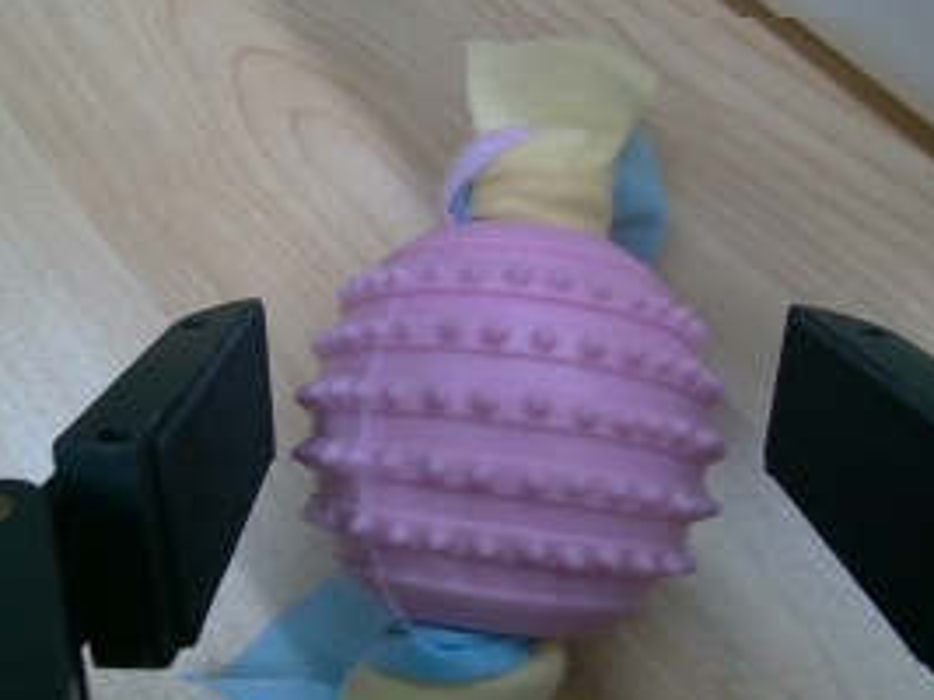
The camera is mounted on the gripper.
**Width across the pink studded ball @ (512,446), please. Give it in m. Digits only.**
0.044

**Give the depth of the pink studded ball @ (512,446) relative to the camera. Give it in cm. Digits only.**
7.2

